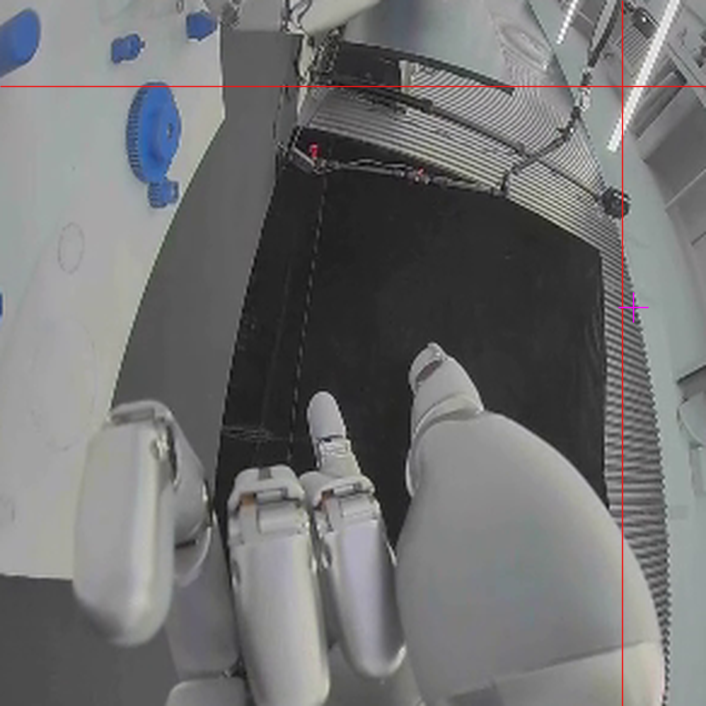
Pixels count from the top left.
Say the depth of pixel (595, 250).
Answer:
120.5 cm
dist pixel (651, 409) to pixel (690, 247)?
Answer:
190.7 cm
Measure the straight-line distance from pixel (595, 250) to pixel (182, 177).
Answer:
156.5 cm
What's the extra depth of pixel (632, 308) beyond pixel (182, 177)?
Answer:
101.0 cm
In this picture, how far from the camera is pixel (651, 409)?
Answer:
113.7 cm
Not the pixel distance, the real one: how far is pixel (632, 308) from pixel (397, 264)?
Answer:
133.4 cm
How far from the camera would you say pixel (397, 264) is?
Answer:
101.2 cm
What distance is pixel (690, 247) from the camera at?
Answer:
182.7 cm
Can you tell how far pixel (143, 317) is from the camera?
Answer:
26.8 cm
